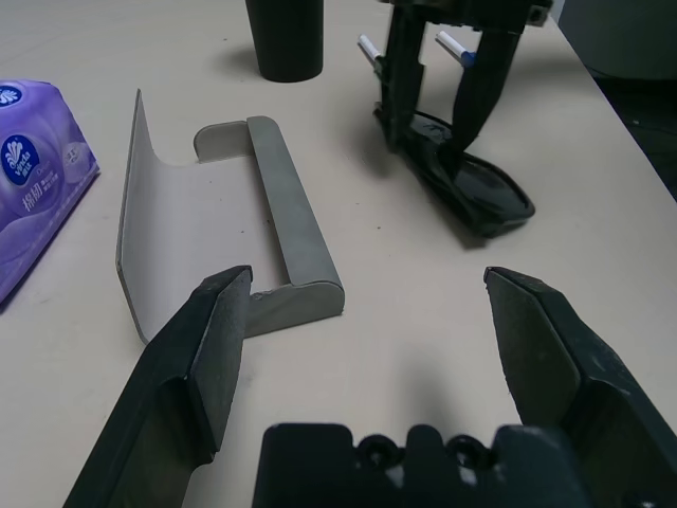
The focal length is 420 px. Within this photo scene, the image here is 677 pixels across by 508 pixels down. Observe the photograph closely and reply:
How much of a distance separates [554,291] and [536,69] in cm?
36.1

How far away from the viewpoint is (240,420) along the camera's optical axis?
6.11 inches

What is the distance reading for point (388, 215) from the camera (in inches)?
9.38

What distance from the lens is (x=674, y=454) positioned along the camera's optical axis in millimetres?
62

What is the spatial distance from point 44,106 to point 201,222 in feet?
0.343

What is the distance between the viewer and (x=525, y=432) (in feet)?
0.202

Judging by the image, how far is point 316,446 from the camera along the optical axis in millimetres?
61

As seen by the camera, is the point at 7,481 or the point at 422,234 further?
the point at 422,234

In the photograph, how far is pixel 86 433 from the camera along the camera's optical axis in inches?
6.03

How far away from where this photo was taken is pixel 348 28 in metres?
0.485

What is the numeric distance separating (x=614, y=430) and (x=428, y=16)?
206 millimetres

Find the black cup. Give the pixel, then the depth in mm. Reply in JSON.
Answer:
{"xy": [286, 40], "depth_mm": 352}

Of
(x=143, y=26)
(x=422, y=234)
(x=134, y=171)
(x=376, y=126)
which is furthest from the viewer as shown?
(x=143, y=26)

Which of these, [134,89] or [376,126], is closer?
[376,126]

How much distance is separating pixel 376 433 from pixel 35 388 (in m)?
0.138

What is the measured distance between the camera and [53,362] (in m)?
0.176

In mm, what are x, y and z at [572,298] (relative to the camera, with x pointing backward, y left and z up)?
(-190, -107, -21)

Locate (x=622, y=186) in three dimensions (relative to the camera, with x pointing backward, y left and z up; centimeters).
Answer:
(-24.9, -17.1, 4.0)
